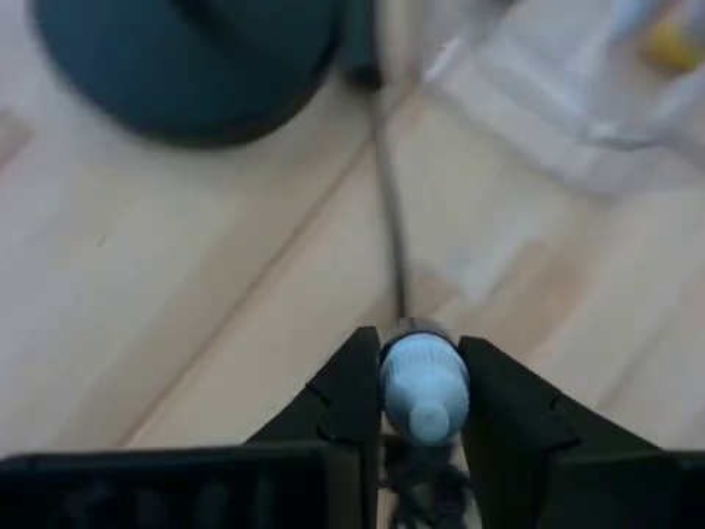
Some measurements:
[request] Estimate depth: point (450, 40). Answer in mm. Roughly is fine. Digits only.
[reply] 266
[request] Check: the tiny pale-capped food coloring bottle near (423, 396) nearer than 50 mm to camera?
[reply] No
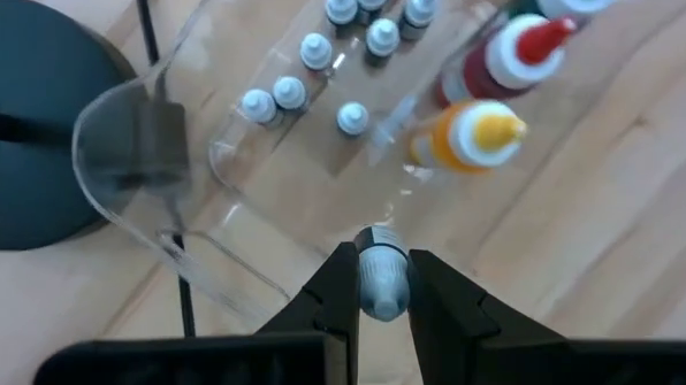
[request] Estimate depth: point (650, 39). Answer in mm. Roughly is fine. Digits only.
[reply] 256
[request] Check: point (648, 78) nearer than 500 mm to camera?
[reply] Yes
